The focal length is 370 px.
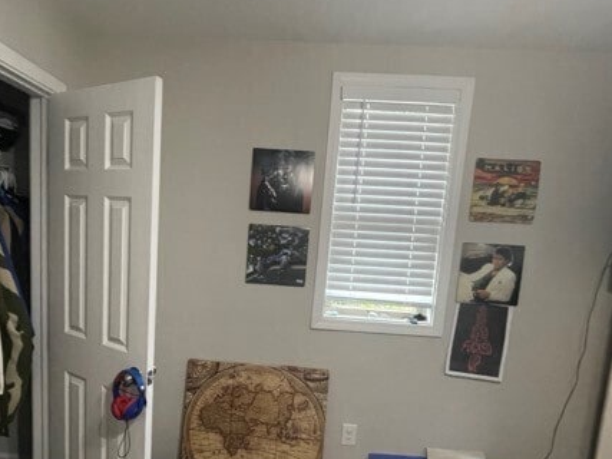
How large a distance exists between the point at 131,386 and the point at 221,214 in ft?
3.04

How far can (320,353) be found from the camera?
1908 mm

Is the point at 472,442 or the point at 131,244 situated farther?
the point at 472,442

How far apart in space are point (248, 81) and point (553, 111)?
144 cm

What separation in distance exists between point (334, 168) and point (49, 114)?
1.30 metres

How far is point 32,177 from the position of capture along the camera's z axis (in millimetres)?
1424

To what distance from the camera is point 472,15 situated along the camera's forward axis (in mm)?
1675

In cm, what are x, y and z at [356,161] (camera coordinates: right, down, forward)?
(22, -32, 193)

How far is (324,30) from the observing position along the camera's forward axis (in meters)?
1.77

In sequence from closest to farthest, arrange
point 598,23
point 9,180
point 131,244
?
1. point 131,244
2. point 9,180
3. point 598,23

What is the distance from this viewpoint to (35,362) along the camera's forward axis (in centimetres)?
143

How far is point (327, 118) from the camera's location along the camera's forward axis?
190 cm

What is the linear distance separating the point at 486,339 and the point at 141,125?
6.13 feet

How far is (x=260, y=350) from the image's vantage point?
6.13ft

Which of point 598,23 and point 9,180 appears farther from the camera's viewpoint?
point 598,23

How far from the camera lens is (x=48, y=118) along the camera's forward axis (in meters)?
1.44

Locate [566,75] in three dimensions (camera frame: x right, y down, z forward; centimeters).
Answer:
(116, -69, 200)

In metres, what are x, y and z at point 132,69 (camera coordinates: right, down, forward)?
(-0.87, -0.78, 1.79)

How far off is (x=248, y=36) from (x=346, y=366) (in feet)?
5.54

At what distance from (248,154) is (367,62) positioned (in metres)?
0.70

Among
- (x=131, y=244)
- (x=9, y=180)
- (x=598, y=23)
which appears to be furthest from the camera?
(x=598, y=23)

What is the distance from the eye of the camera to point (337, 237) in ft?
6.36

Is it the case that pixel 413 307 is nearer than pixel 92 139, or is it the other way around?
pixel 92 139
